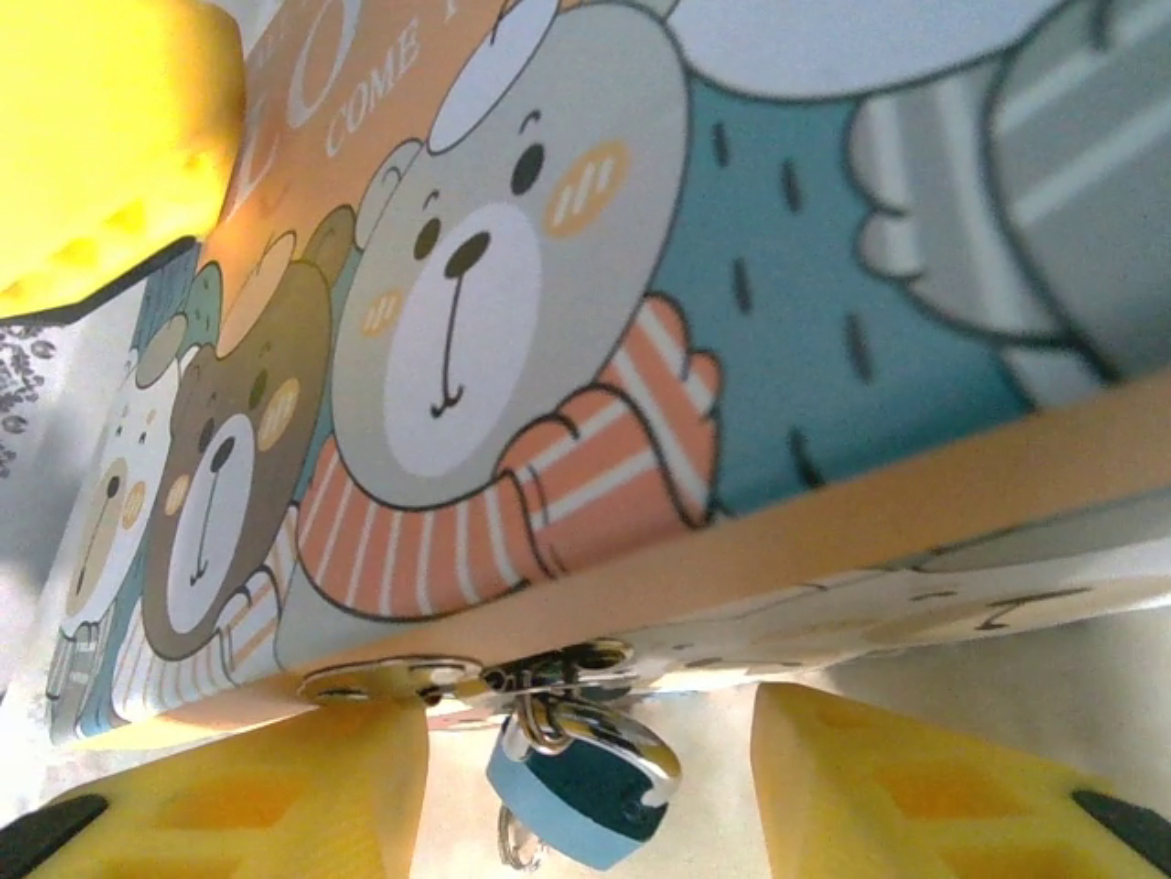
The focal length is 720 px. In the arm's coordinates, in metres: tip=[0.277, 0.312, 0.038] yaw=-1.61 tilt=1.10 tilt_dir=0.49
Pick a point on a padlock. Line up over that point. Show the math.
Padlock: pixel (582, 792)
Going straight down, the gripper lands at: (590, 719)
Error right in the image ~ -0.010 m
Error up in the image ~ -0.008 m
Image right, in the arm's axes = (cos(yaw), sin(yaw)) = (cos(-1.61), sin(-1.61)) = (-0.039, -0.999)
Image up, in the arm's axes = (-sin(yaw), cos(yaw)) = (0.999, -0.039)
Move = error right * image right + error up * image up = -0.010 * (-0.039, -0.999) + (-0.008) * (0.999, -0.039) = (-0.008, 0.010) m
New position = tip + move = (0.277, 0.312) + (-0.008, 0.010) = (0.269, 0.322) m
Distance to move = sqrt((-0.008)**2 + 0.010**2) = 0.013 m
Lined up already (within 0.02 m)? 0.013 < 0.02, so yes
